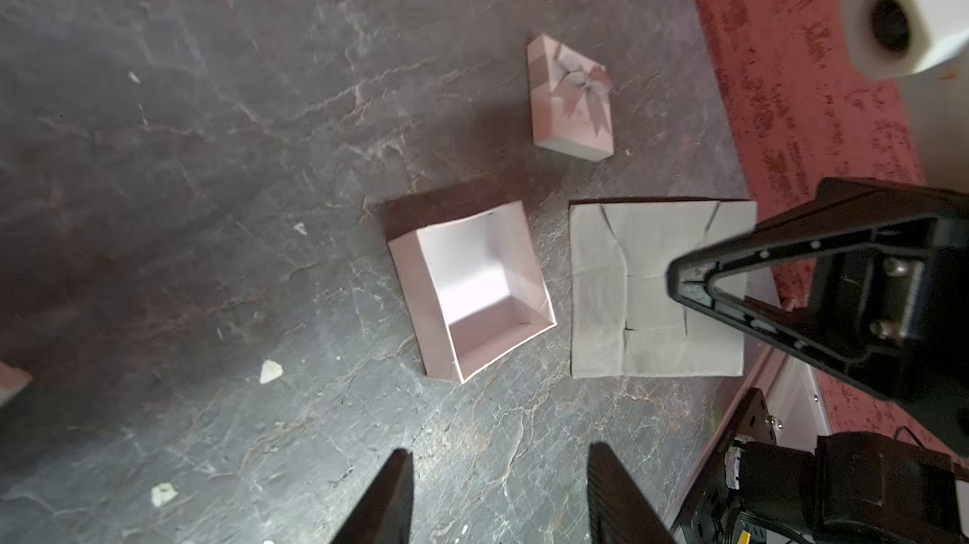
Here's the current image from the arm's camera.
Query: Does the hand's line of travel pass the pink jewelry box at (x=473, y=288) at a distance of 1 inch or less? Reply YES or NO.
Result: NO
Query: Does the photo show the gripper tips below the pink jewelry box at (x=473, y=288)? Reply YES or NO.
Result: YES
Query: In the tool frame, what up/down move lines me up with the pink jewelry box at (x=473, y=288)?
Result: 4.4 centimeters down
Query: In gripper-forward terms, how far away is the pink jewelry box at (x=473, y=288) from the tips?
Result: 13.9 centimeters
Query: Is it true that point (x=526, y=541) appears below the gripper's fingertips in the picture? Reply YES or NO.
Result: YES
